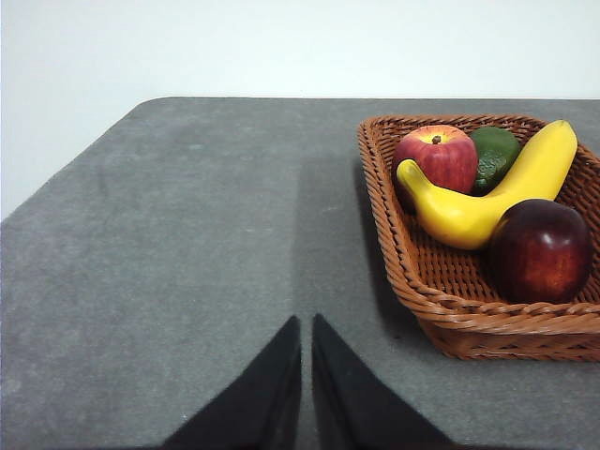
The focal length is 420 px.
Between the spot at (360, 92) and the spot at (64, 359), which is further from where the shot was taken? the spot at (360, 92)
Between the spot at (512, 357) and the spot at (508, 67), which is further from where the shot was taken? the spot at (508, 67)
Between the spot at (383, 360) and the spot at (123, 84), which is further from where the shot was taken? the spot at (123, 84)
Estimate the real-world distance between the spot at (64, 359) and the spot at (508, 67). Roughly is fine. 70 cm
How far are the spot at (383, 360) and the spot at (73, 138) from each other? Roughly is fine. 69 cm
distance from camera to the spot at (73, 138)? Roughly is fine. 73 cm
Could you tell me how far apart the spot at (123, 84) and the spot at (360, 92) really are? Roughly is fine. 38 cm
